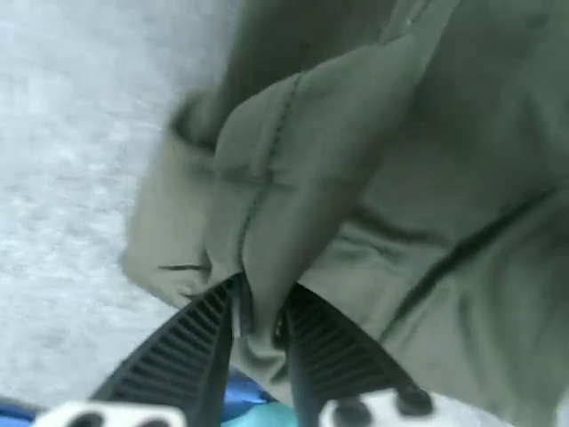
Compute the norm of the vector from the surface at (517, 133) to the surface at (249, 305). roughly 12.9 cm
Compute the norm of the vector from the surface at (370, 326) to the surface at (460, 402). roughly 6.3 cm
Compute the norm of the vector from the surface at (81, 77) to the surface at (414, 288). roughly 18.9 cm
